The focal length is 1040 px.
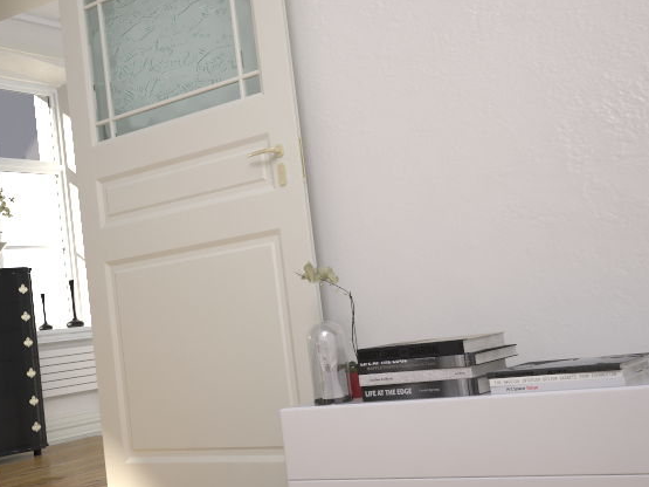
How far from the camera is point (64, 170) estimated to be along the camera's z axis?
847 centimetres

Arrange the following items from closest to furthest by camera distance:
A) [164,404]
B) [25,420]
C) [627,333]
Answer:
[627,333] < [164,404] < [25,420]

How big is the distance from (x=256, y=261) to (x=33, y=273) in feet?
16.7

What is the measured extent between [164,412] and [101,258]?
64cm

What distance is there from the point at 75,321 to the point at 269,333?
4951 mm

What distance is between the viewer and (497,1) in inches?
124

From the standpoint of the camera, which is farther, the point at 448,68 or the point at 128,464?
the point at 128,464

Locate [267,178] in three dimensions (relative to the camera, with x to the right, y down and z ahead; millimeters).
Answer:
(-190, -214, 3404)

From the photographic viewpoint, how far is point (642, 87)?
2920 millimetres

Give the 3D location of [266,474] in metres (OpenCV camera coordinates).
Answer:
(-0.19, 0.76, 3.42)

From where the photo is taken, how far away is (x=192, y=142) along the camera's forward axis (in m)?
3.59

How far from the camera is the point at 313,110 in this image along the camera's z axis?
3.49 metres

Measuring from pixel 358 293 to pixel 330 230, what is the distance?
233 mm

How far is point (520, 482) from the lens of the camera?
256 centimetres

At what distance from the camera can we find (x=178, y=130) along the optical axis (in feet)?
11.9

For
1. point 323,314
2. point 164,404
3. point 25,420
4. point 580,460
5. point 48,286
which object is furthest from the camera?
point 48,286

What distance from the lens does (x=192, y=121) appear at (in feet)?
11.8

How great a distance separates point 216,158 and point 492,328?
1.10 m

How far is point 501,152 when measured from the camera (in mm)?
3139

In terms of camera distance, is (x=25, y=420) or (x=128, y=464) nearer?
(x=128, y=464)

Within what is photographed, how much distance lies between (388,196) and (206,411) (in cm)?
99

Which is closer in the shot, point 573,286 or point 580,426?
point 580,426

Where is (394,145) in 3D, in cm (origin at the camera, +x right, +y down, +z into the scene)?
(22, -31, 333)
